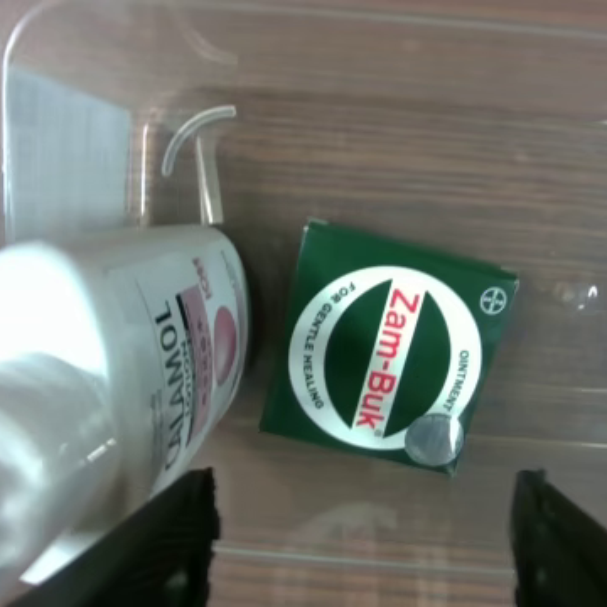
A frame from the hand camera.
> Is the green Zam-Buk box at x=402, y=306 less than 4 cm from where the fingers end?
No
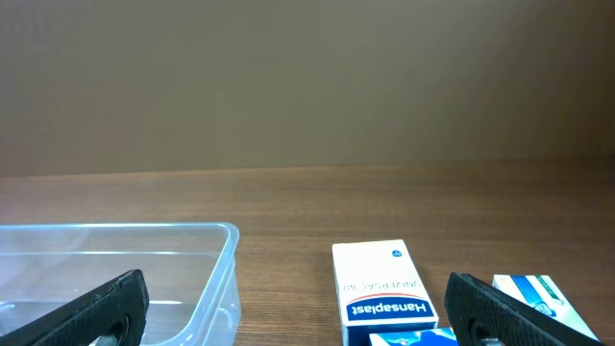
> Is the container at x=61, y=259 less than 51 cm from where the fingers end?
Yes
